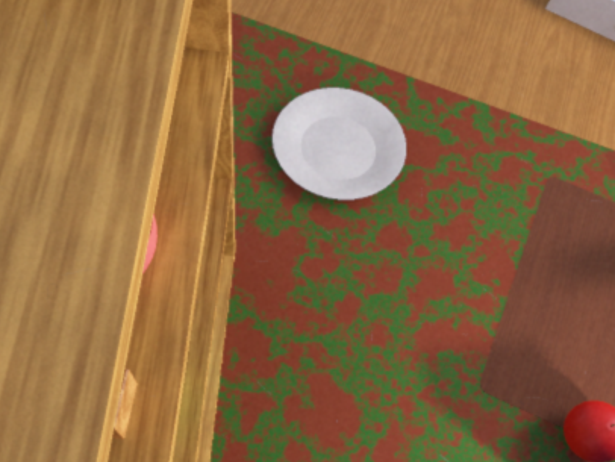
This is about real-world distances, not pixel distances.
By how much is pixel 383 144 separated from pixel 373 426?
442 millimetres

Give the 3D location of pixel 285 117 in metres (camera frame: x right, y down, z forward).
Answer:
(-0.034, -0.177, 1.015)

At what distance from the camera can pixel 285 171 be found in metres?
0.963

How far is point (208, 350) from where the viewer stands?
2.053ft

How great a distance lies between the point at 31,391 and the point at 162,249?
24.8 centimetres

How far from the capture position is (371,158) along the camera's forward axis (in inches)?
39.78

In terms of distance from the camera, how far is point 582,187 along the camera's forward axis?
1028 mm

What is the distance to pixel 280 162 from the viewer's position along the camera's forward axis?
97.0 centimetres

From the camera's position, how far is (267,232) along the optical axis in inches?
36.79

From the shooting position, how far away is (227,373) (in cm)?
82.9

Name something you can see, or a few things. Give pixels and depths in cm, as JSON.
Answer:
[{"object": "plate", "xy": [340, 143], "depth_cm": 101.8}]

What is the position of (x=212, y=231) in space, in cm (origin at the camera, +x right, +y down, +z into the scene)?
(-10.2, 0.0, 69.0)

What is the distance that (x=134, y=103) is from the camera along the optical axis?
279 mm

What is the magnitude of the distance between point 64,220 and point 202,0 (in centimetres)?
31.1
